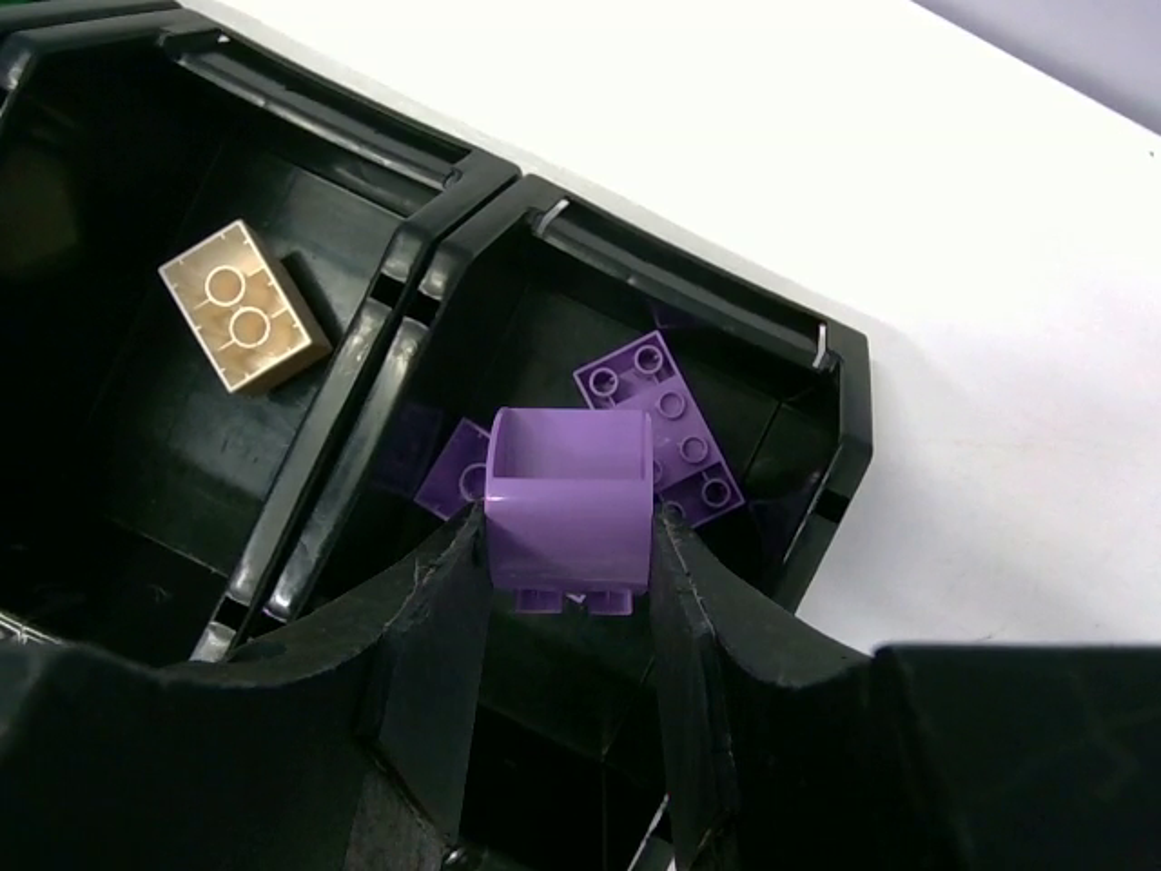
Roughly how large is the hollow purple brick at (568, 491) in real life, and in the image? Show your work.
Actual size ~ 3.9 cm
Opposite edges: (567, 595), (569, 408)
Size in pixels = sqrt((569 - 567)**2 + (595 - 408)**2) = 187 px
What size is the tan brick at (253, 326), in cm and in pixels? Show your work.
Actual size ~ 5.1 cm
Opposite edges: (203, 242), (286, 380)
Size in pixels = sqrt((286 - 203)**2 + (380 - 242)**2) = 161 px
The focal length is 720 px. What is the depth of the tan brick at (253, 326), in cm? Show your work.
Depth = focal length * actual size / size in pixels = 720 * 5.1 / 161 = 22.8 cm
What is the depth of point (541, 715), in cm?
25.2
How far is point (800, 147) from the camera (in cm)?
24.8
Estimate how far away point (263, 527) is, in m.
0.175
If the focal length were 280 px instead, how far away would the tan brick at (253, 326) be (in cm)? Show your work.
Depth = focal length * actual size / size in pixels = 280 * 5.1 / 161 = 8.9 cm
